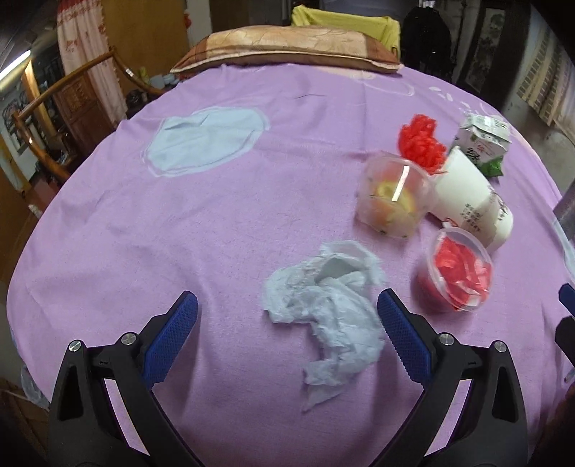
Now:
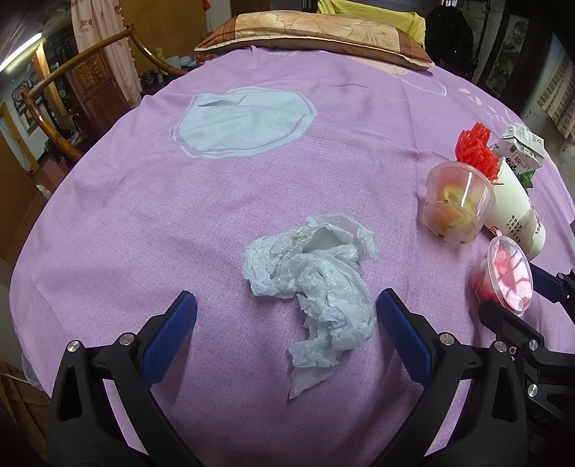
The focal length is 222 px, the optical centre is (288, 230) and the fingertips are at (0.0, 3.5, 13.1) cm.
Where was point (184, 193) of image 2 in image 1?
[147, 208]
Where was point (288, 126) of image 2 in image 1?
[239, 142]
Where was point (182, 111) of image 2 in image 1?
[152, 134]
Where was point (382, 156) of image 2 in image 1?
[323, 160]
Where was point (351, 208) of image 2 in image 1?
[284, 213]
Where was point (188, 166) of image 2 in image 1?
[152, 184]
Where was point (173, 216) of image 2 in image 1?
[138, 228]
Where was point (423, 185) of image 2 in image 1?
[360, 184]
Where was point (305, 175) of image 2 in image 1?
[247, 186]
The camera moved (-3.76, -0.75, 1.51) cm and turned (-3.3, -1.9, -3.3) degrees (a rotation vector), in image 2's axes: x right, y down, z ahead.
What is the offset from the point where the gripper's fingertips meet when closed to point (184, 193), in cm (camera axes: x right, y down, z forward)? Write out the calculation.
Match in image 1: (147, 208)
Lens distortion: too large to triangulate
Depth ~ 15.0 cm
Right of the camera ~ -7.7 cm
Down from the camera ~ -2.7 cm
From the fingertips = (right, down, depth) - fingertips = (-7.7, -2.7, 15.0) - (0.0, 3.5, 13.1) = (-7.7, -6.2, 1.9) cm
Would closing now pinch that exact spot? no
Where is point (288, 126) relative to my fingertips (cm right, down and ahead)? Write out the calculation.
Match in image 1: (239, 142)
Lens distortion: too large to triangulate
Depth ~ 19.1 cm
Right of the camera ~ 0.0 cm
Down from the camera ~ -9.7 cm
From the fingertips = (right, down, depth) - fingertips = (0.0, -9.7, 19.1) - (0.0, 3.5, 13.1) = (0.0, -13.2, 6.0) cm
Would closing now pinch that exact spot? no
